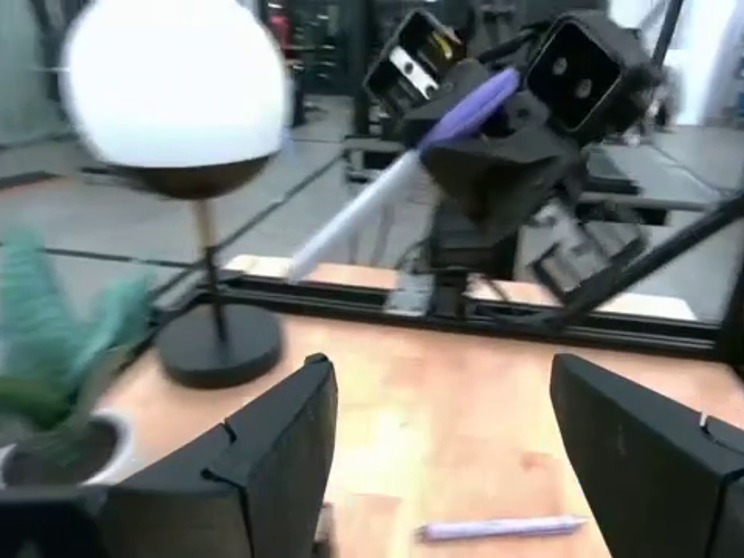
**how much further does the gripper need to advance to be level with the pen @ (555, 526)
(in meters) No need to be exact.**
0.22 m.

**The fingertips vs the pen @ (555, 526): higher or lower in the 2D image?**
Higher.

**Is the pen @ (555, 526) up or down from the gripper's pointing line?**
Down.

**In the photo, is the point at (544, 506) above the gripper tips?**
No.

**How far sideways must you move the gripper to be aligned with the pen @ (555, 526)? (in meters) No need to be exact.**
0.12 m to the right.

